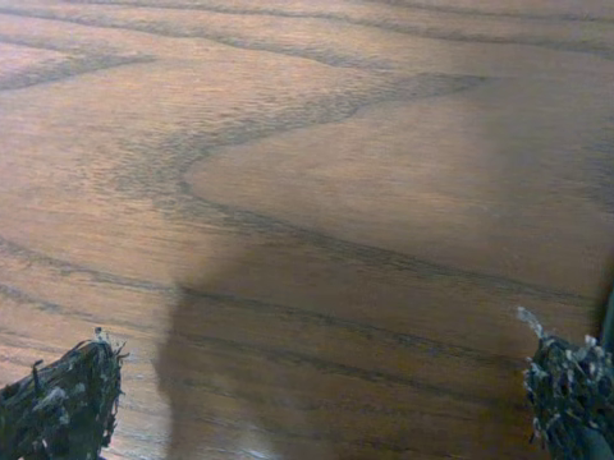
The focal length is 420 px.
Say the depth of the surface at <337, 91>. 132mm
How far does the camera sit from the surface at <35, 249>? 132mm
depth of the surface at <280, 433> 108mm
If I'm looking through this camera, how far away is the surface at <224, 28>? 144mm
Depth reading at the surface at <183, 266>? 124mm
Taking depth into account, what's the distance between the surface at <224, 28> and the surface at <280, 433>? 131mm
